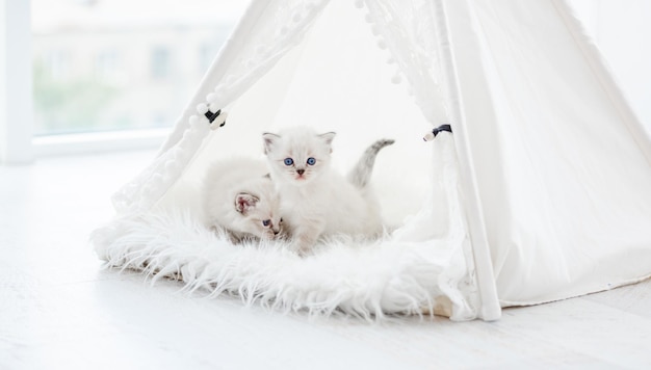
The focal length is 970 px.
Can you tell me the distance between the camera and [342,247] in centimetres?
201

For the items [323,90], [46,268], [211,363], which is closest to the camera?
[211,363]

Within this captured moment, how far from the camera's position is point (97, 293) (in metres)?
2.02

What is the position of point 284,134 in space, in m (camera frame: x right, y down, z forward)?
(-0.09, -0.11, 2.17)

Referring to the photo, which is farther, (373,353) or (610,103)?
(610,103)

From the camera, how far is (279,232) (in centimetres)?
220

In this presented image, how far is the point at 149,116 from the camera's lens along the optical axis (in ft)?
14.9

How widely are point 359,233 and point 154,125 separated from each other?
2249 millimetres

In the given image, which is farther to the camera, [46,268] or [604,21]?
[604,21]

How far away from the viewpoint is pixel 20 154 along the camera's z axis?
3650 mm

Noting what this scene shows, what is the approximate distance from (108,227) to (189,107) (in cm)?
33

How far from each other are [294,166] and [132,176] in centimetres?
148

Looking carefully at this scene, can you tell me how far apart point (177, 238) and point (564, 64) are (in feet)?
3.01

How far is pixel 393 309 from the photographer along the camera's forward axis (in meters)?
1.81

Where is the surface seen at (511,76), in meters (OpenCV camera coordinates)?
(0.39, -0.23, 2.02)

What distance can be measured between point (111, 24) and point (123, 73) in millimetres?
244

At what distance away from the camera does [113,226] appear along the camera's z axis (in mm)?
2242

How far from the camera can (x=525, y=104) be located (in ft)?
6.65

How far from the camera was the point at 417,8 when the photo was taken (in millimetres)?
1979

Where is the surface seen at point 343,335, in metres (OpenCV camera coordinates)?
(0.03, 0.27, 1.73)

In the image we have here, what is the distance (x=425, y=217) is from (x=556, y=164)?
316 millimetres

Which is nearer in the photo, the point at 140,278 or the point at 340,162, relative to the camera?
the point at 140,278

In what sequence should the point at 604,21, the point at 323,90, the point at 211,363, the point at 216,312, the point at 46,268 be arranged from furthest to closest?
1. the point at 604,21
2. the point at 323,90
3. the point at 46,268
4. the point at 216,312
5. the point at 211,363
